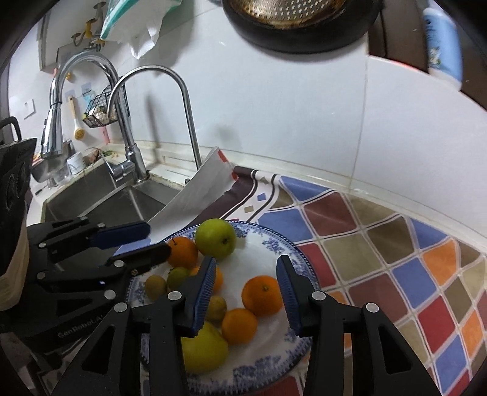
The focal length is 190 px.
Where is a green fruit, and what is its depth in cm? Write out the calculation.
Location: (215, 238)
Opposite edges: (196, 231), (235, 245)
Size in pixels = √((235 − 196)² + (245 − 231)²) = 41 px
Real size ≈ 4.8 cm
Distance = focal length × real size ÷ size in pixels = 190 × 4.8 ÷ 41 = 22.2 cm
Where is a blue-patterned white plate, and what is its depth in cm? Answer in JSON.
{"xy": [252, 366], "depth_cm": 12.0}
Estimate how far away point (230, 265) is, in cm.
21.7
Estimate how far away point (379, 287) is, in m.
0.171
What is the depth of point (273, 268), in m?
0.207
